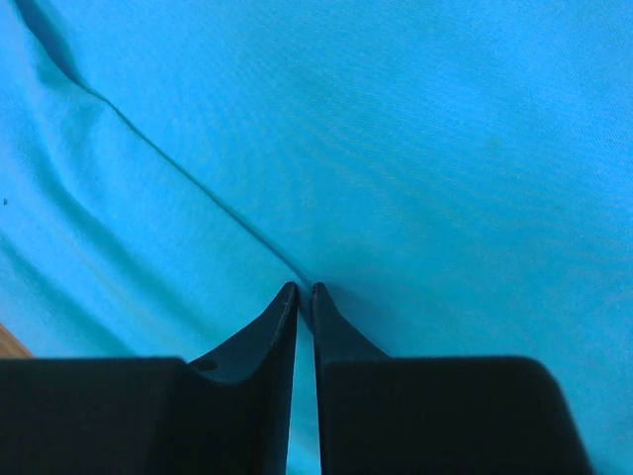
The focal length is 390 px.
Say which is nearer to the lens: pixel (x=570, y=196) or pixel (x=451, y=437).
Answer:
pixel (x=451, y=437)
Which one is less deep in the scene, pixel (x=35, y=327) or pixel (x=284, y=26)?
Answer:
pixel (x=284, y=26)
Is the separation between pixel (x=531, y=311) and the camera under 7cm? True or false?
Answer:
false
